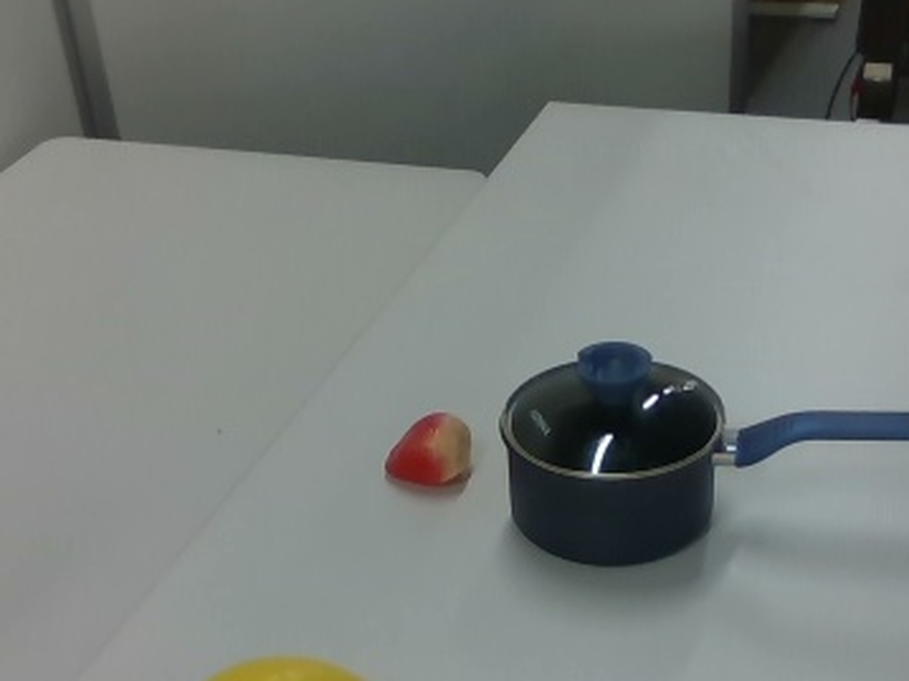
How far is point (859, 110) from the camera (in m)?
0.952
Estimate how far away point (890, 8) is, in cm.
89.4
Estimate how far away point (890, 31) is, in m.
1.011
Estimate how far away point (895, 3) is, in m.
0.892
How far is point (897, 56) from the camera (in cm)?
90.4
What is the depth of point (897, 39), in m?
0.899
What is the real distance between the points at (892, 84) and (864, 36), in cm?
4.5
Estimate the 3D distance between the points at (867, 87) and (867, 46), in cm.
3.4
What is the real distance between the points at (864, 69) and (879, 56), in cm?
3.0
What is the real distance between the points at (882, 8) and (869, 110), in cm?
6.6
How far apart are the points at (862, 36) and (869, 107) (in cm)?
5.0
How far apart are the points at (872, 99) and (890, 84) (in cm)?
1.3
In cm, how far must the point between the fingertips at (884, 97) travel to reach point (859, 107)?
5.1
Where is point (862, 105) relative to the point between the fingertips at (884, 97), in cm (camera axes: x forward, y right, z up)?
-4.1, -2.5, -1.6
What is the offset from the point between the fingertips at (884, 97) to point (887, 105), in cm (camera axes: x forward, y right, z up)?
-4.7, -1.1, -1.7
